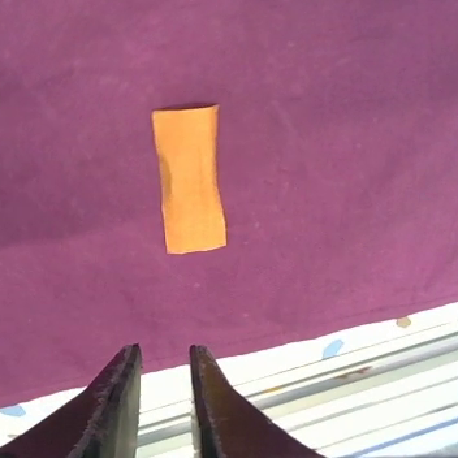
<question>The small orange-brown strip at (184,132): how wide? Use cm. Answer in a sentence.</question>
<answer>That'd be about 2.0 centimetres.</answer>
